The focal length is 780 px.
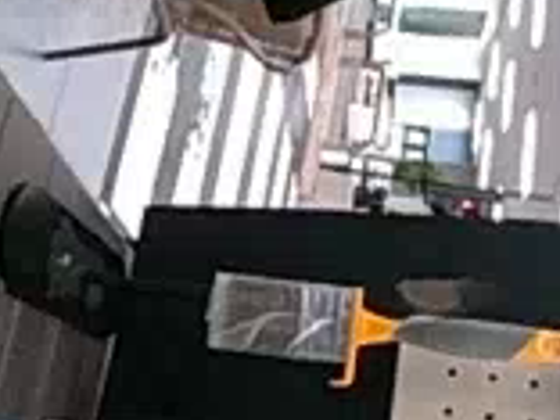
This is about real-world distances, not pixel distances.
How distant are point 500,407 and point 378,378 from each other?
0.099m

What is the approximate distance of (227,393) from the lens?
636mm

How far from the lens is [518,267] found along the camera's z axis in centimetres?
64.6

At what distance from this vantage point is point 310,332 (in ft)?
1.670

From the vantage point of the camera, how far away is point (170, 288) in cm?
61.4

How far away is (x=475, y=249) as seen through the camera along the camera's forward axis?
2.156 ft

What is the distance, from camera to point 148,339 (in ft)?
2.180

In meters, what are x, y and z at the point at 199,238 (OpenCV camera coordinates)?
(-0.073, 0.026, 0.693)

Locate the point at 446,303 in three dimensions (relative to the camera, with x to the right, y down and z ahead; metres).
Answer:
(0.127, 0.072, 0.600)

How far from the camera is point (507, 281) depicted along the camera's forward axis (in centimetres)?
64.1

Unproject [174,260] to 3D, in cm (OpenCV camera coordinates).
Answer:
(-9.5, 4.5, 68.8)

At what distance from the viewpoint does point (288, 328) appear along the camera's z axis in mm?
509

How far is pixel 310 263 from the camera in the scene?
0.667 m
